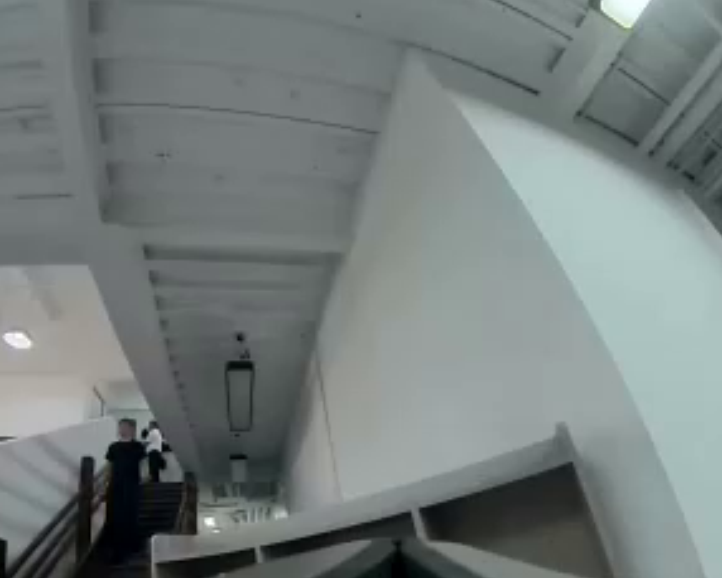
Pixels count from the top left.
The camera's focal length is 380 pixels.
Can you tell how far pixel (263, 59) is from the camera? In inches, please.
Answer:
55.4 in
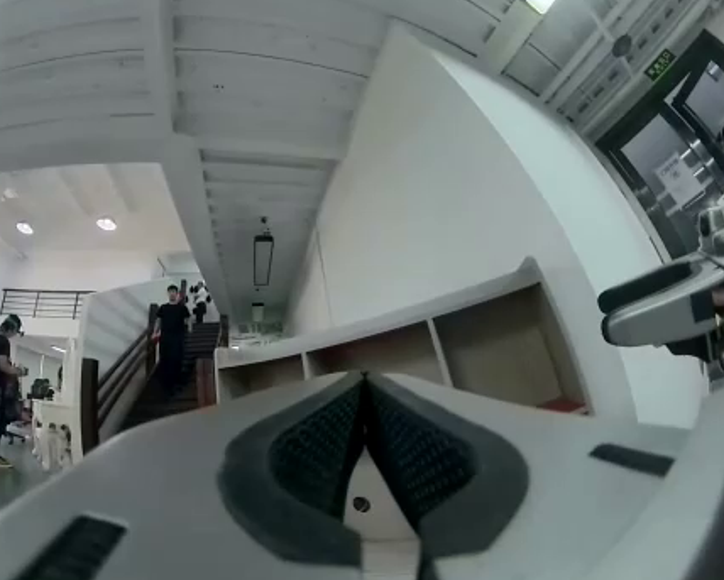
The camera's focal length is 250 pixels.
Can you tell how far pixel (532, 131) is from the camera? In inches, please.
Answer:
31.4 in
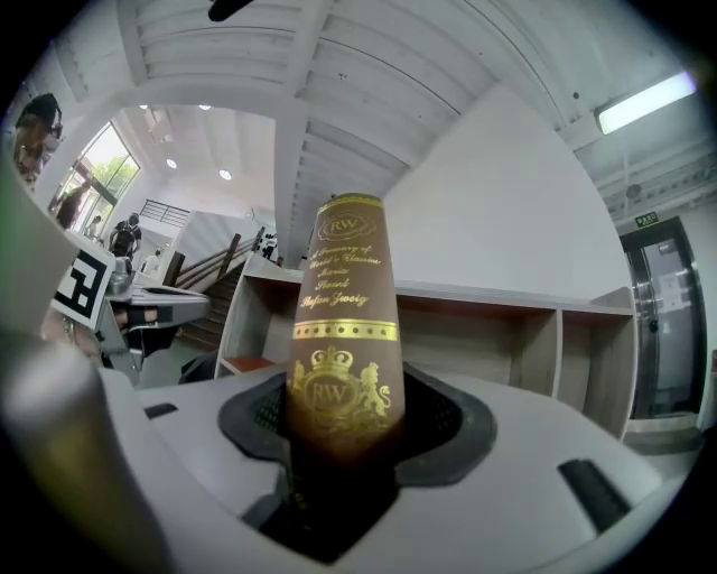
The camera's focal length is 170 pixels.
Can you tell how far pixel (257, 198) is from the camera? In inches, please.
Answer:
223.1 in
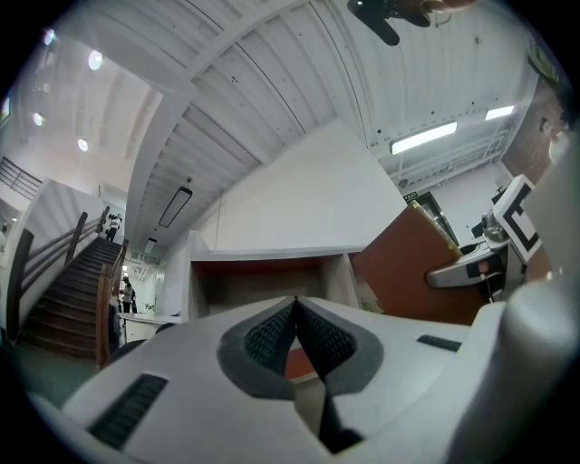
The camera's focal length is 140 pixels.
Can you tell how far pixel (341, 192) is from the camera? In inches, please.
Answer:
37.7 in
